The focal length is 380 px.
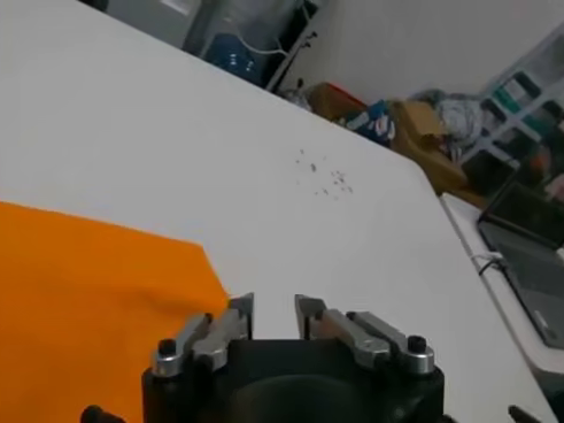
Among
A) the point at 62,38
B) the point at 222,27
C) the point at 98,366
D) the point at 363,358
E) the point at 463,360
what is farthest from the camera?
the point at 222,27

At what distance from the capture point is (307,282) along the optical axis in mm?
411

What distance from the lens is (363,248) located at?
0.51 m

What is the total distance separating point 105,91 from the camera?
0.40 metres

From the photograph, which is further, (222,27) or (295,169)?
(222,27)

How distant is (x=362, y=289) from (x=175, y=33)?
135.5 centimetres

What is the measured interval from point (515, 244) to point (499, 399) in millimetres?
407

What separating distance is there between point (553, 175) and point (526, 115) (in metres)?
1.72

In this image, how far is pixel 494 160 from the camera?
7.727 ft

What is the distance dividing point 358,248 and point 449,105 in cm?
204.5

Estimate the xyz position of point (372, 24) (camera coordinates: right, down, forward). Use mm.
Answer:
(451, -933, 1913)

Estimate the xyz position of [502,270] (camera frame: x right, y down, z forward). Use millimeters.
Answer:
(410, 110, 724)

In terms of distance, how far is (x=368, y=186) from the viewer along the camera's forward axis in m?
0.62

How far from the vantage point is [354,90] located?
2192 mm

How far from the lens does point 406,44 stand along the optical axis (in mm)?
2022

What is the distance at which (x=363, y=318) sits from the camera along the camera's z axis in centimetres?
19.9

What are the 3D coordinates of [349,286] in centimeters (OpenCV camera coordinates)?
(7.9, 8.8, 44.9)

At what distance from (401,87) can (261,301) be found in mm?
2152

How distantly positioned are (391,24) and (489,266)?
1.61 meters

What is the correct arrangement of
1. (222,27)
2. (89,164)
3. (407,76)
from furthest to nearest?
(407,76)
(222,27)
(89,164)

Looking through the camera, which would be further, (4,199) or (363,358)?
(4,199)

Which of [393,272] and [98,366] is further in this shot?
[393,272]

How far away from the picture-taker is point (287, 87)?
2013 millimetres
